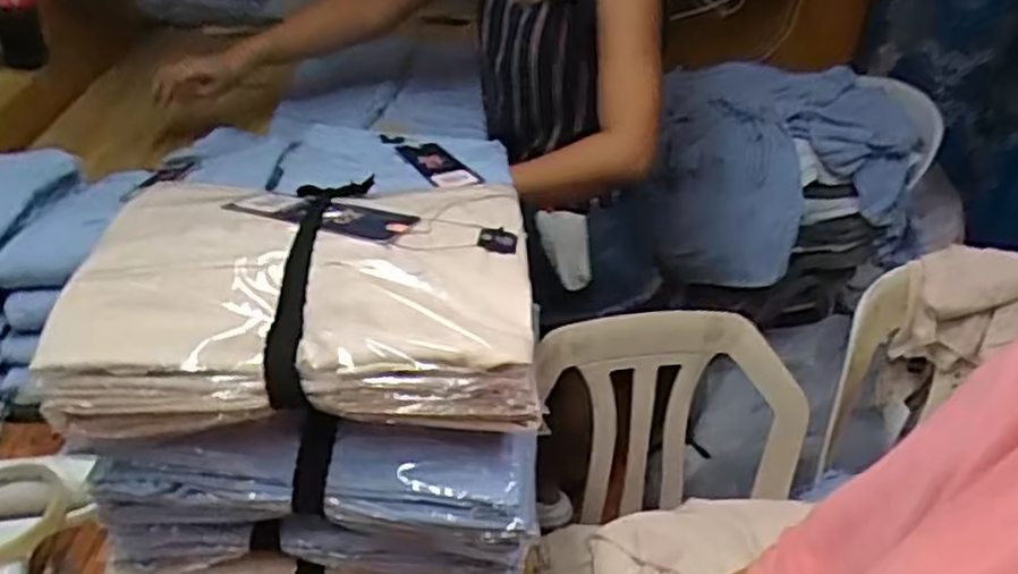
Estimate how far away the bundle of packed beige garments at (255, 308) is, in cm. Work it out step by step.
Edges: (47, 318), (533, 311)
True span ≈ 29.0 cm
Span in pixels = √((533 − 47)² + (318 − 311)²) = 486 px
Focal length ≈ 800 px
Depth = focal length × true span / span in pixels = 800 × 29.0 / 486 = 47.7 cm
